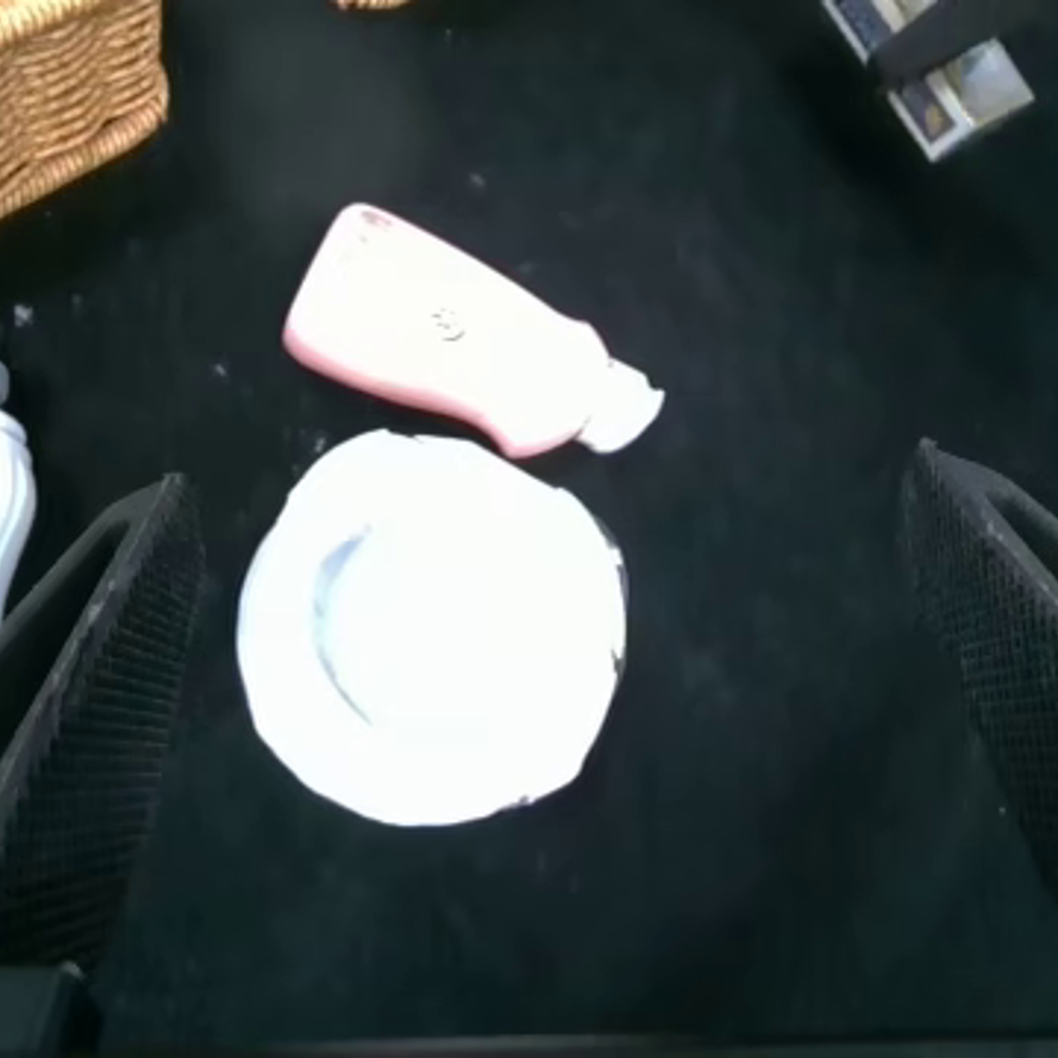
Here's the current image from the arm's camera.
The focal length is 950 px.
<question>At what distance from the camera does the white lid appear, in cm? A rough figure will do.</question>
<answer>around 24cm</answer>
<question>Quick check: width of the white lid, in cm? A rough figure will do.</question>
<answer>around 10cm</answer>
